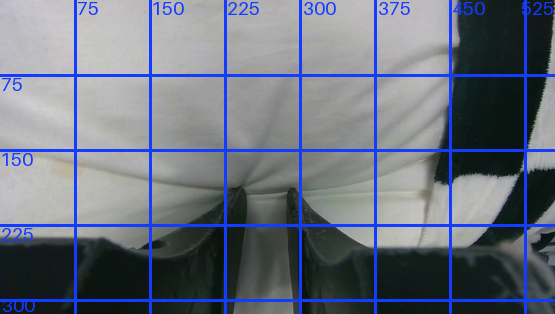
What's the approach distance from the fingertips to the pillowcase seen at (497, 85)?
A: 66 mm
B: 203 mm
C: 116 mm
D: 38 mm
D: 38 mm
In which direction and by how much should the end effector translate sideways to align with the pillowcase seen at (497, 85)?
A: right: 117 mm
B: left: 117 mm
A: right: 117 mm
